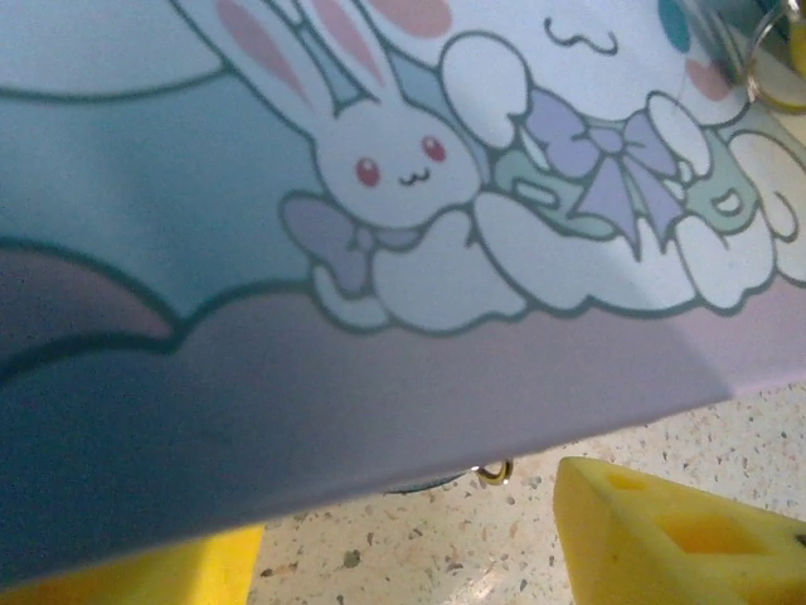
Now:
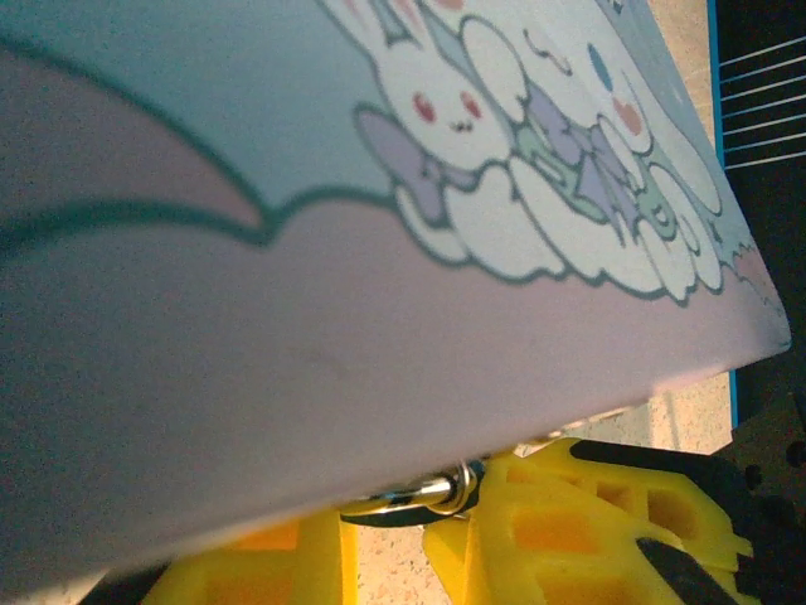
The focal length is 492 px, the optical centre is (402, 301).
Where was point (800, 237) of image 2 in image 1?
out of view
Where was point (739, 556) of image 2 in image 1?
out of view
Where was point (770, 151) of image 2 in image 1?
out of view
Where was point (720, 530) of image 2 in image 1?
out of view
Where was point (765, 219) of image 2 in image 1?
out of view
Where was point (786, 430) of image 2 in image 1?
out of view
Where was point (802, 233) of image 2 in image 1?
out of view
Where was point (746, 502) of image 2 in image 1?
out of view
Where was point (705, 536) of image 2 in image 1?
out of view
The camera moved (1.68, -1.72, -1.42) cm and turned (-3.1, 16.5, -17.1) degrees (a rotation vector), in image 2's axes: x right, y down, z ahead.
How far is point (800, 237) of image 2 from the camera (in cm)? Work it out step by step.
In image 1: out of view, so can't triangulate
Depth by eye ~ 49.3 cm
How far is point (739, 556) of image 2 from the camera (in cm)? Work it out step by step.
In image 1: out of view, so can't triangulate
Depth by eye ~ 10.1 cm
